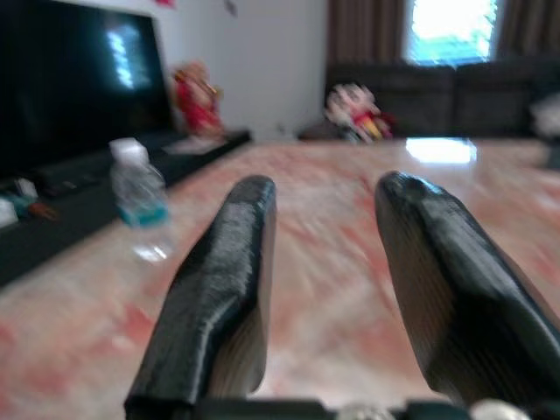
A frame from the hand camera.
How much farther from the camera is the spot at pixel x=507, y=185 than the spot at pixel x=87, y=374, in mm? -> 308 mm farther.
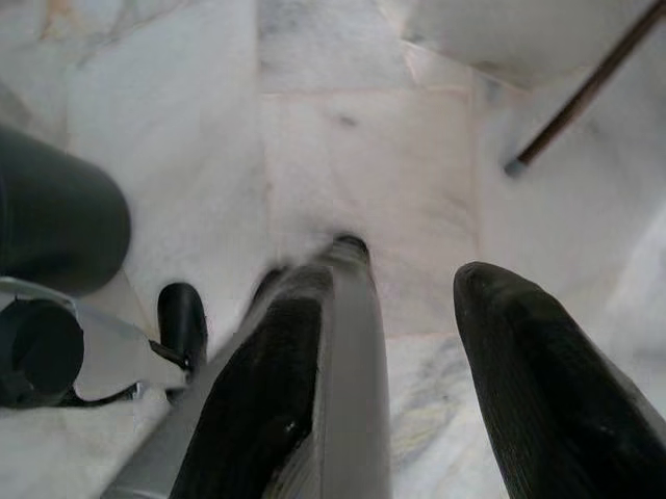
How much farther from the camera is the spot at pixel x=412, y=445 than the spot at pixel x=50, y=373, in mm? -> 299 mm farther.
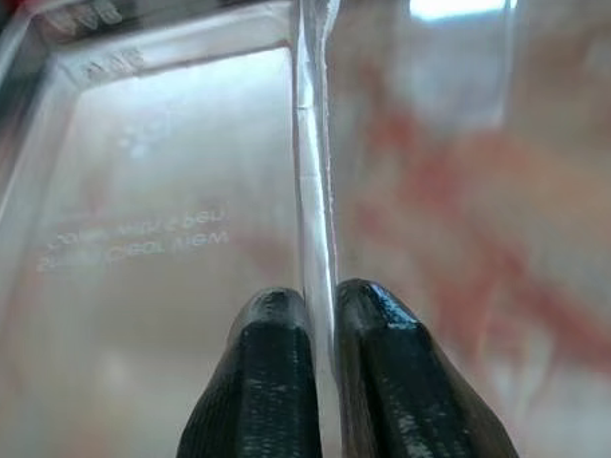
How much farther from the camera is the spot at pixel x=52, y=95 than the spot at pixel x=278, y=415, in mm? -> 110 mm farther.
